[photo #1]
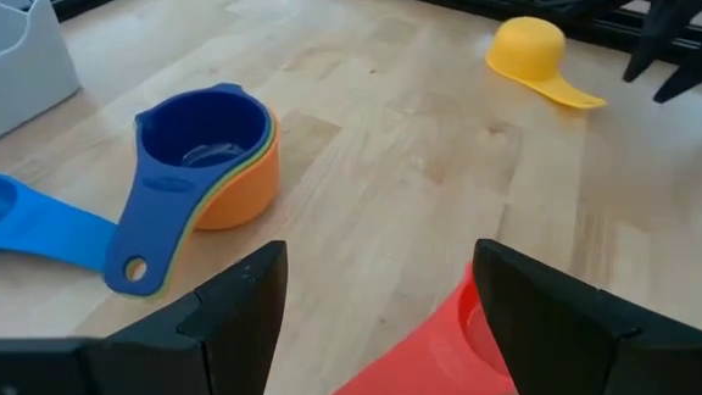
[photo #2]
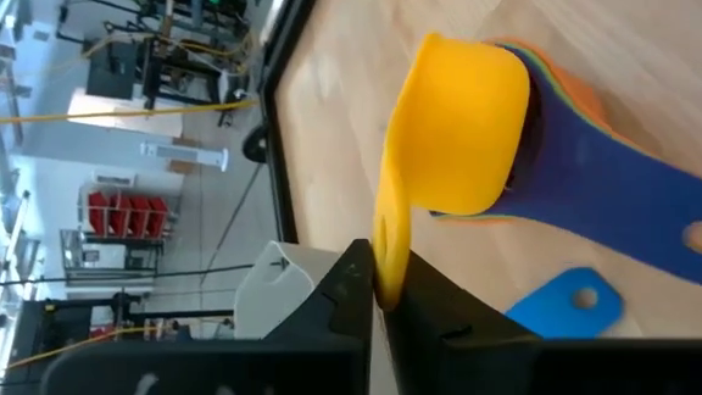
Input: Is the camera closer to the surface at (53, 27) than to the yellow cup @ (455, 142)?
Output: No.
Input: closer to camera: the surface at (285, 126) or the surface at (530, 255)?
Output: The surface at (530, 255).
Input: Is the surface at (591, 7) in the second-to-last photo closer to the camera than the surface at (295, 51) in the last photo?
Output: Yes.
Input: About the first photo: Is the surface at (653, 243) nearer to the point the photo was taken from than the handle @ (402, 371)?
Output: No.
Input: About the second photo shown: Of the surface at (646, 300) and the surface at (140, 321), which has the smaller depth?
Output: The surface at (646, 300).
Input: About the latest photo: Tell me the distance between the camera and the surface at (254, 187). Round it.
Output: 343 cm.
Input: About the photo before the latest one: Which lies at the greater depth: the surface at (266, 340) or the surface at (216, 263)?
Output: The surface at (216, 263).
